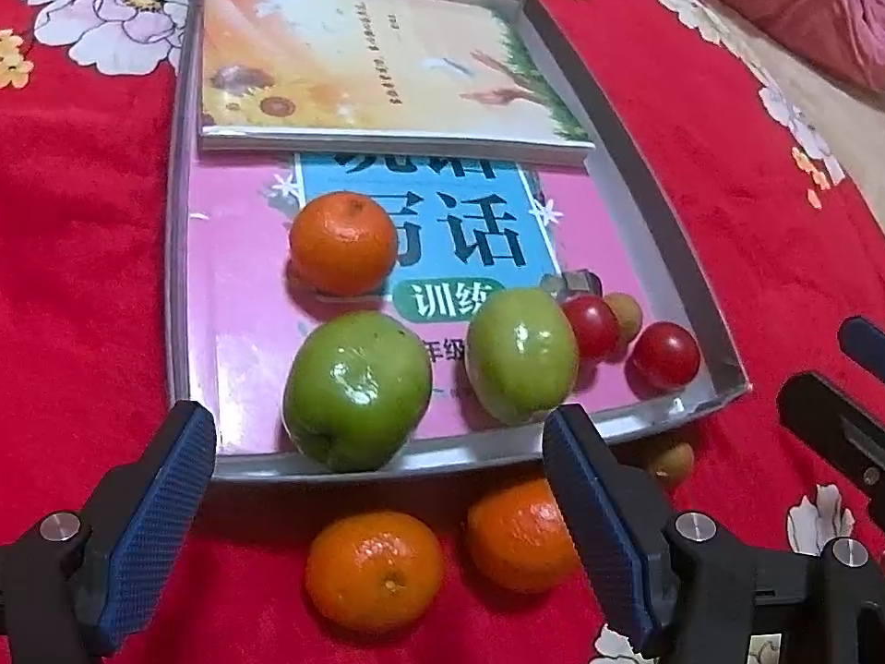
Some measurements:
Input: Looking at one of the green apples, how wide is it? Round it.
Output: 0.04 meters
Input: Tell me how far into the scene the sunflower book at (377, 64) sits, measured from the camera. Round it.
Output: 0.29 meters
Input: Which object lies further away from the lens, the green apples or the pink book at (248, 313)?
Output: The pink book
